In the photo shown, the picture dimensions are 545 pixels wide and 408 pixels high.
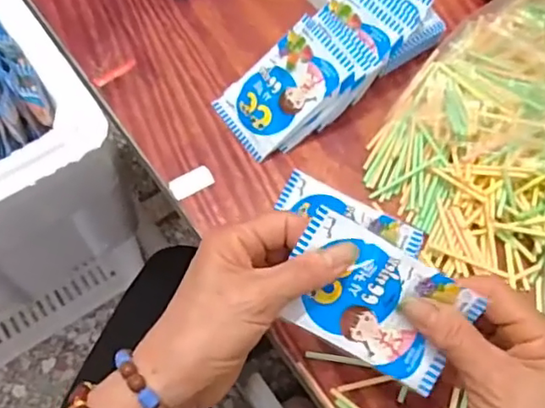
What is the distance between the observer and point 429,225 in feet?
1.459

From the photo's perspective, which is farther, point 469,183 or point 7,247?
point 7,247

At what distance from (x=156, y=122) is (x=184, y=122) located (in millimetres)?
23

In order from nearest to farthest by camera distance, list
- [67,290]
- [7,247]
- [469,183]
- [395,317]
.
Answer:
1. [395,317]
2. [469,183]
3. [7,247]
4. [67,290]

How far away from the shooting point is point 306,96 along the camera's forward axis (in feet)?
1.461

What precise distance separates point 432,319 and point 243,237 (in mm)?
109

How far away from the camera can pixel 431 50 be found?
19.76 inches

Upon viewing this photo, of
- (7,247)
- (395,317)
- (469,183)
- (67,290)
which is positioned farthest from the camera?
(67,290)

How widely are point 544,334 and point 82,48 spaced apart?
1.341ft

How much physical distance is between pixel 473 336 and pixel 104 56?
0.367 m

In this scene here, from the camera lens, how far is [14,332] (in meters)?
1.001

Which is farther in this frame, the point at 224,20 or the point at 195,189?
the point at 224,20

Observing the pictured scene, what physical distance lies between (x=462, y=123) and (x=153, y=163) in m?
0.241

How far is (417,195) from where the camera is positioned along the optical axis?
0.453m

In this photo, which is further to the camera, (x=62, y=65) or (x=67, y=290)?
(x=67, y=290)

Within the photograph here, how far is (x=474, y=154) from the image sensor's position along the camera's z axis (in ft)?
1.475

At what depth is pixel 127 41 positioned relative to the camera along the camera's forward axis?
500 mm

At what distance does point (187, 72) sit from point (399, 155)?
18.9cm

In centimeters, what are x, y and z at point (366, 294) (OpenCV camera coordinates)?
(5.2, 5.0, 32.3)

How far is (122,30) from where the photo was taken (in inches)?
19.86

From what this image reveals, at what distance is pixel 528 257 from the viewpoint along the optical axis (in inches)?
17.23

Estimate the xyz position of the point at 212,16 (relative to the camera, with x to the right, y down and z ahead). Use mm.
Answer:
(-53, -166, 517)

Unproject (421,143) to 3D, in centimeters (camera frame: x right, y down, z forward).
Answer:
(11.8, -4.8, 46.1)
